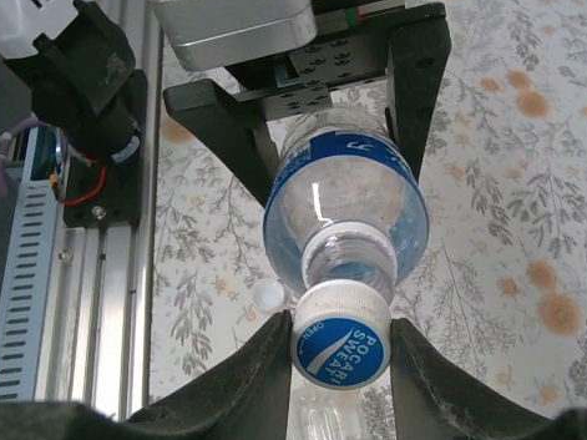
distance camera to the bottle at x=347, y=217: 16.9 centimeters
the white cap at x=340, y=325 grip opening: 2.6 centimeters
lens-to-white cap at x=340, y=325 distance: 12.9 centimeters
